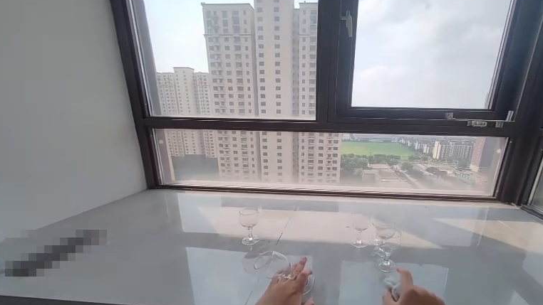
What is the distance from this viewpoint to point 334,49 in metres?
0.860

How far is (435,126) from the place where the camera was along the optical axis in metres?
0.895

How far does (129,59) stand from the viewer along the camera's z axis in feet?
3.716

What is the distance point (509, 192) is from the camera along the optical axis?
30.88 inches

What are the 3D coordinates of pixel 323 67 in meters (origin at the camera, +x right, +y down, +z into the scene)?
(0.211, -0.460, 0.876)

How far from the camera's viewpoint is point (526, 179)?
727mm

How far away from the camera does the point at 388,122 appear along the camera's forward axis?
0.963 m

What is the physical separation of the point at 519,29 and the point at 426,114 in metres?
0.519

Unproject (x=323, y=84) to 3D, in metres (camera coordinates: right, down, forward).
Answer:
(0.215, -0.375, 0.897)

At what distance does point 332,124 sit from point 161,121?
847 millimetres

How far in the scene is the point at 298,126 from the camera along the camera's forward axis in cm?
115.5

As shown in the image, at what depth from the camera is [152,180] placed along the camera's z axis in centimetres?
137.9

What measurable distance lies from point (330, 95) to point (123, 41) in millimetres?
905

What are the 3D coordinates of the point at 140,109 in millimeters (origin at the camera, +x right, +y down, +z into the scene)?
(-586, -264, 1222)

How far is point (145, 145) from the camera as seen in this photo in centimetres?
129.6
